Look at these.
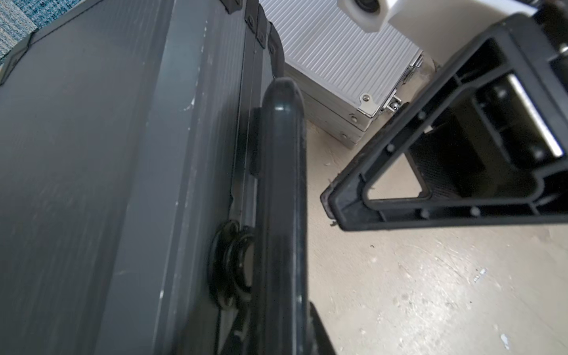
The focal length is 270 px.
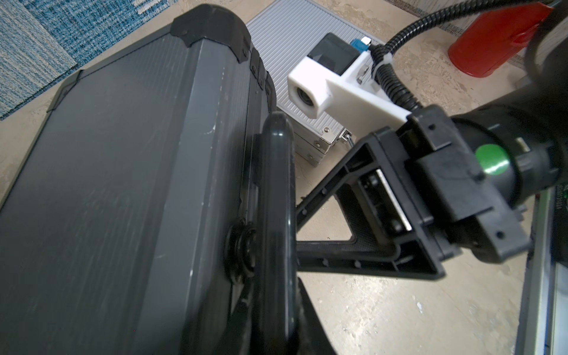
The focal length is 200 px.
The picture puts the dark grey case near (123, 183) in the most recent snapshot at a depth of 0.10m.
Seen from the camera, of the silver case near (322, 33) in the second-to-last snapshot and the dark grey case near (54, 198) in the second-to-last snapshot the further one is the silver case.
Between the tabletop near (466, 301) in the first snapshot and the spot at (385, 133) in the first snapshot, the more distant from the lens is the tabletop near (466, 301) in the first snapshot.
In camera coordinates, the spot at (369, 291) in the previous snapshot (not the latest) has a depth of 0.25m.
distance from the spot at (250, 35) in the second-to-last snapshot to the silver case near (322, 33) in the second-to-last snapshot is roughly 0.15m
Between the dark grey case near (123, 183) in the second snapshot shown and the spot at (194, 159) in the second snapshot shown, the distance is 0.04m.
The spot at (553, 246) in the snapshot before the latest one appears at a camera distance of 0.26m.
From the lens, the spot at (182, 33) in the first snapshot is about 0.10m away.
